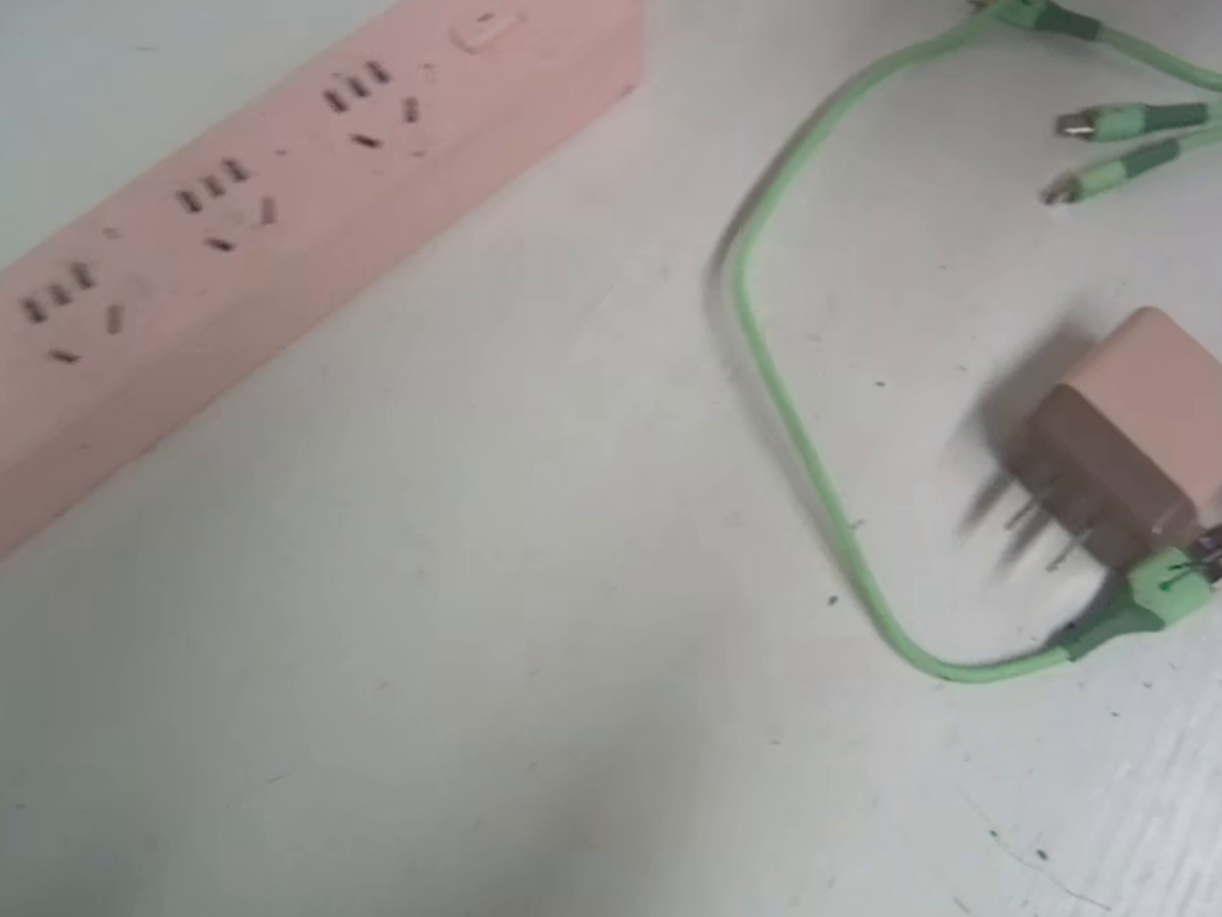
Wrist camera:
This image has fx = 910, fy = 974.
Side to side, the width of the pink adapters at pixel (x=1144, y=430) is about 5 centimetres.
